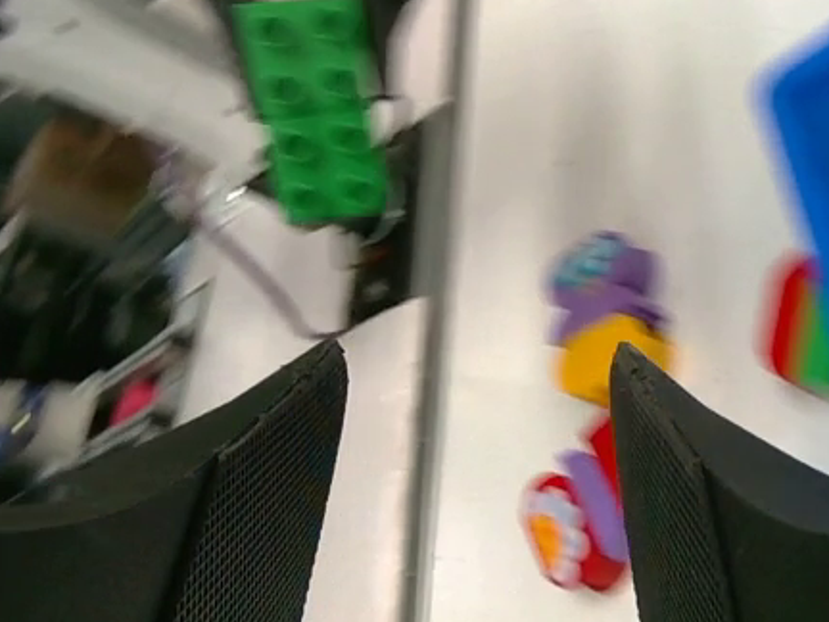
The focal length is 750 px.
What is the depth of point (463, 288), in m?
0.596
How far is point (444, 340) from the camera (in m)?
0.591
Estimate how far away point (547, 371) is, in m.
0.492
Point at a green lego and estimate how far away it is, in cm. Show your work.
Position in the image: (306, 47)
Edge pixels: (297, 1), (332, 221)
Size in the image = √((332 - 297)² + (221 - 1)²) = 223 px
Real size ≈ 6.3 cm
Depth = focal length · real size / size in the image = 750 · 6.3 / 223 = 21.2 cm
